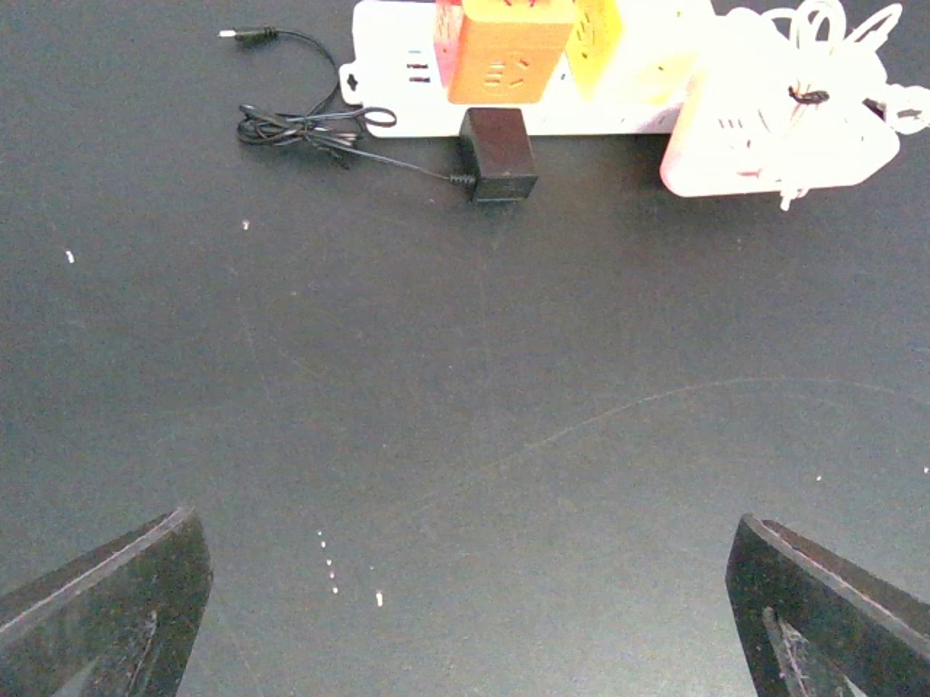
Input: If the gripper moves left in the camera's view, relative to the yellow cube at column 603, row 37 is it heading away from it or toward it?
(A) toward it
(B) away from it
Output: (B)
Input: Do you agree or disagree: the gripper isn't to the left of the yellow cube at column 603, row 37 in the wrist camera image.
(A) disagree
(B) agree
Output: (A)
